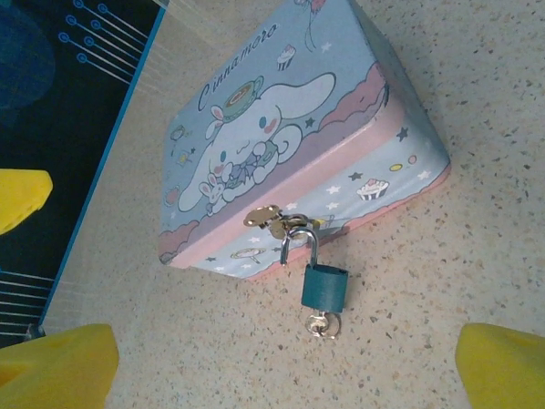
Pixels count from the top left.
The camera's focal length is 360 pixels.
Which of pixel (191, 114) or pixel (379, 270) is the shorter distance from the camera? Pixel (379, 270).
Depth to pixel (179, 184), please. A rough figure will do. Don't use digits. Two hundred forty-six millimetres.
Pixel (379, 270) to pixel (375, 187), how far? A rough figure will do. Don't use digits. Fifty-three millimetres.
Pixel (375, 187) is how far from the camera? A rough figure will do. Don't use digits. One hundred seventy-five millimetres.
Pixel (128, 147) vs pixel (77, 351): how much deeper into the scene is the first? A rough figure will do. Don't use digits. Five hundred twenty-three millimetres.
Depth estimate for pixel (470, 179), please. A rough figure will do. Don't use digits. One hundred eighty millimetres.
